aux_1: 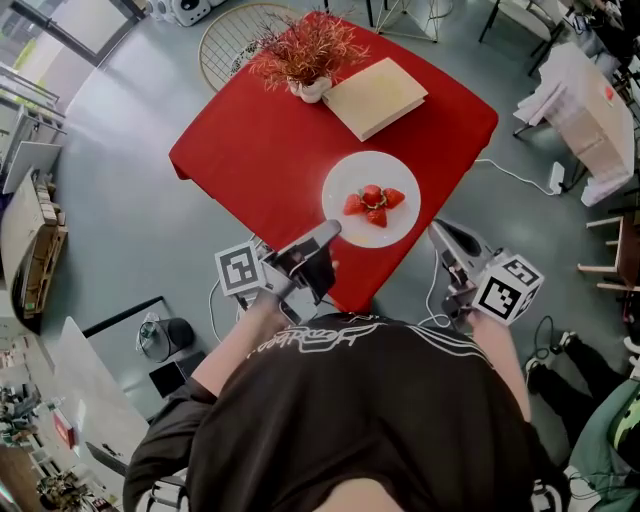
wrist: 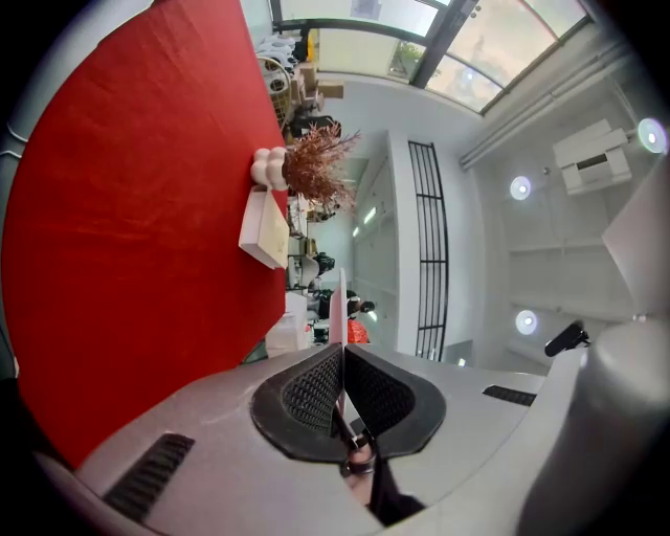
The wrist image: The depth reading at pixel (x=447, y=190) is 10.7 feet.
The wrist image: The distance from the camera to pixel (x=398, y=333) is 9.8 feet.
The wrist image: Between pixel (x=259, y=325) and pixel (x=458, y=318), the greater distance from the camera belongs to pixel (x=458, y=318).
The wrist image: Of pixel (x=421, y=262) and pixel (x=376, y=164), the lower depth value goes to pixel (x=421, y=262).
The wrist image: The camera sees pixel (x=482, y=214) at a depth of 10.8 feet.
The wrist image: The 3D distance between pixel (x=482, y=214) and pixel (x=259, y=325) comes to 17.3 feet.
